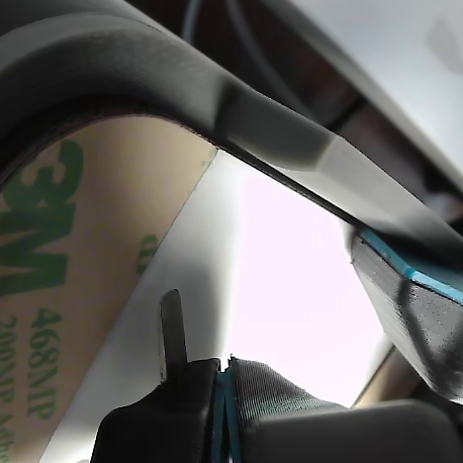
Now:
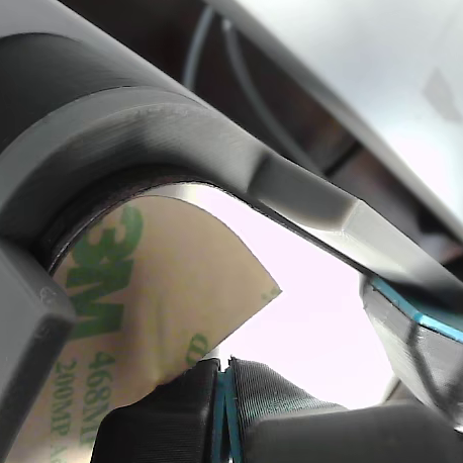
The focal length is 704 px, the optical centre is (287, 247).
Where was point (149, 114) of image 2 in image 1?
[95, 40]
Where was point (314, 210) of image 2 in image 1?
[288, 148]
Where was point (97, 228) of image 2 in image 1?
[31, 167]
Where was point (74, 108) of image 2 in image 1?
[13, 36]
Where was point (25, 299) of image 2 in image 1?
out of view
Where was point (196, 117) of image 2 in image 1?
[151, 44]
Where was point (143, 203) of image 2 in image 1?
[84, 138]
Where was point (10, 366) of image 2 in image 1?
out of view
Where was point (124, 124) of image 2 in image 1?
[67, 51]
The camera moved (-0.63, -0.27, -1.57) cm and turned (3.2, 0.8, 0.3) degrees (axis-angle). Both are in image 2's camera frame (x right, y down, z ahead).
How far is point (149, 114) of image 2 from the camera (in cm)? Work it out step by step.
Match in image 1: (95, 40)
Lens distortion: too large to triangulate
Depth by eye ~ 10.6 cm
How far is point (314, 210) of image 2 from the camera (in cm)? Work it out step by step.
Match in image 1: (288, 148)
Lens distortion: small
Without the rotation = (288, 148) rotated by (-3.2, -0.8, -0.3) degrees = (278, 188)
Disparity in x = 278 - 314 = -36 px
Pixels from centre = 278 - 287 = -9 px
Depth = (focal length * move right - pixels from centre * move ahead) / disparity = (704 * (-0.63) - (-9) * (-1.57)) / (-36) = (-443.52 - 14.13) / (-36) = -457.65 / (-36) = 12.7 cm
